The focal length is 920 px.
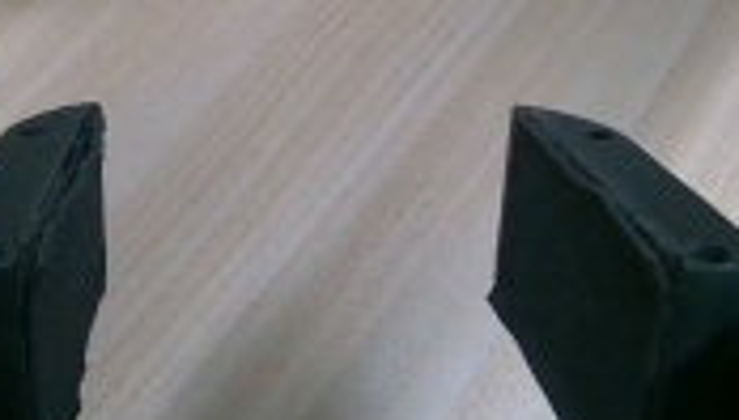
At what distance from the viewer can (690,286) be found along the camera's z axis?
7.3 centimetres

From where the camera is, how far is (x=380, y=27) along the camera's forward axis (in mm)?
162

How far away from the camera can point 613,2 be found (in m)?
0.178

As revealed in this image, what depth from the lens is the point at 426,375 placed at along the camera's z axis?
138 millimetres

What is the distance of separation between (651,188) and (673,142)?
3.51 inches

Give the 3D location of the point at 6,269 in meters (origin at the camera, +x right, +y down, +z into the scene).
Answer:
(-0.028, 0.005, 0.067)

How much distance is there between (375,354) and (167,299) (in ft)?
0.102

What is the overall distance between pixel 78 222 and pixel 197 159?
6.0 centimetres

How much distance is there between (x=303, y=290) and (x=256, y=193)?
0.056 ft

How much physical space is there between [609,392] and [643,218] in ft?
0.050

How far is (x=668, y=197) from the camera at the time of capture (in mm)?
82

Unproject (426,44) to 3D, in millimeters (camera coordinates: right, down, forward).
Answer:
(10, -29, 163)

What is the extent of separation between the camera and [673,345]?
7.5 cm

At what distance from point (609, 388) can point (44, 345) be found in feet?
0.154

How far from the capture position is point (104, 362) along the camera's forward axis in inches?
4.96

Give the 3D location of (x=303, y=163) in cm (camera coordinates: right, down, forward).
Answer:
(-1.1, -0.8, 14.7)

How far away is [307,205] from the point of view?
144 mm

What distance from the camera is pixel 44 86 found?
5.55 inches
